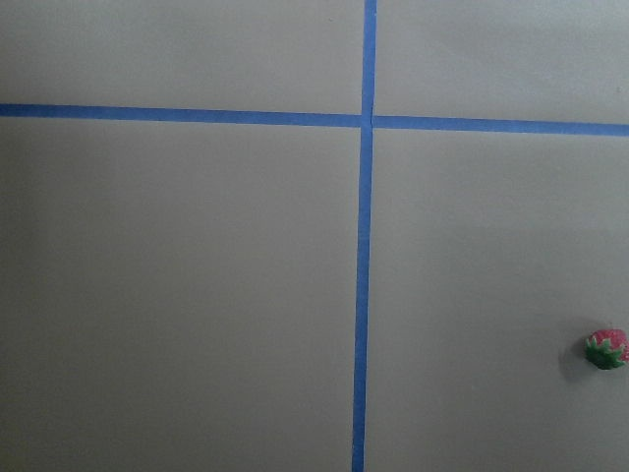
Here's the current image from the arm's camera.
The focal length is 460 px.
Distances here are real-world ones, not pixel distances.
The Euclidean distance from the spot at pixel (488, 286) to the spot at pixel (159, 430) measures 28.8 centimeters.
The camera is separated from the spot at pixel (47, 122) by 35.5 centimeters.
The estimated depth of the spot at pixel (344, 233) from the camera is 36.5 centimeters.
